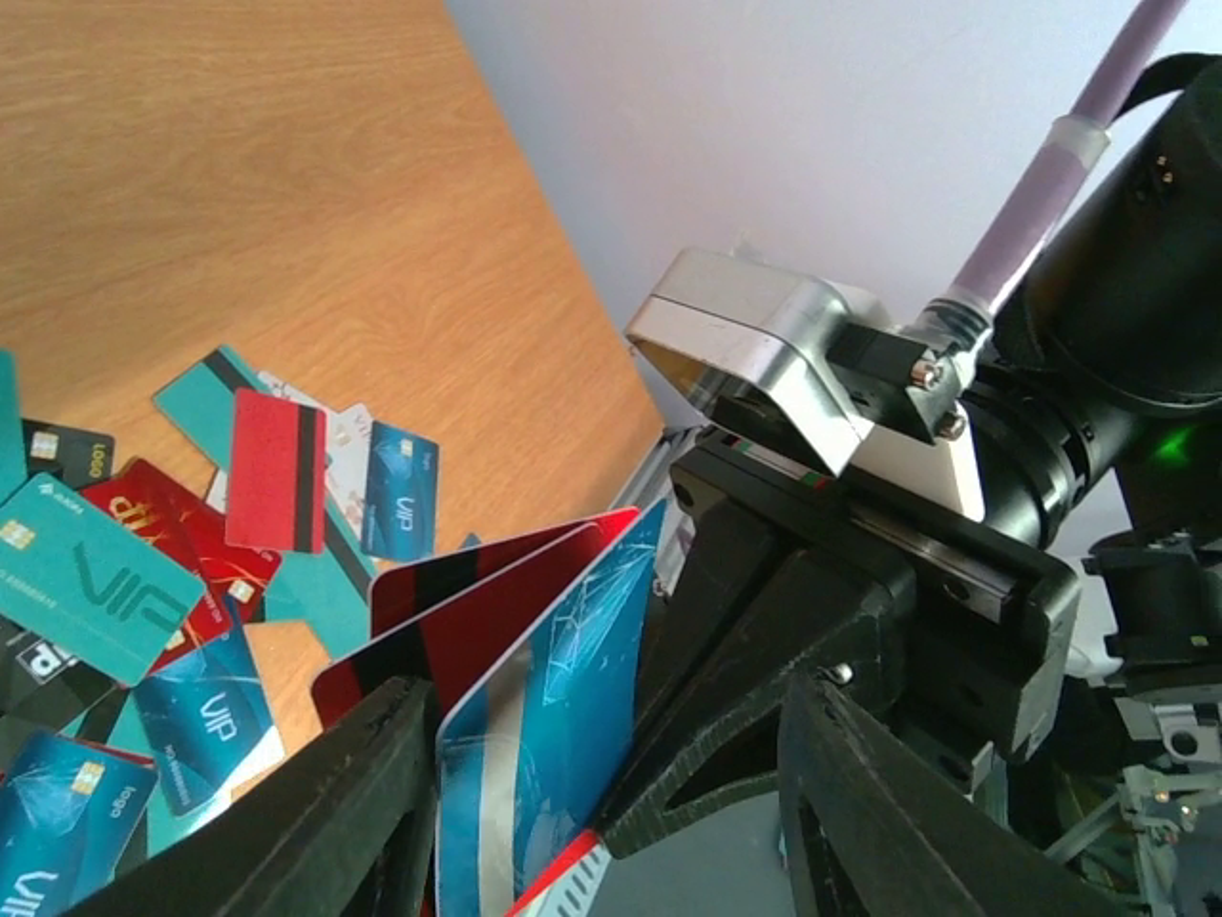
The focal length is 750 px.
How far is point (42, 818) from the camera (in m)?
0.286
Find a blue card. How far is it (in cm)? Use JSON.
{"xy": [401, 486], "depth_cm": 46.9}
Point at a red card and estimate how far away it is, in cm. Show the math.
Position in the image: (277, 463)
Edge pixels: (273, 546), (282, 399)
Span in pixels = sqrt((282 - 273)^2 + (546 - 399)^2) = 147 px
True span: about 8.2 cm
Distance from the camera = focal length * true span / span in pixels = 750 * 8.2 / 147 = 41.8 cm
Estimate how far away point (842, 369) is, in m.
0.131
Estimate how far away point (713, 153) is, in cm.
65.9
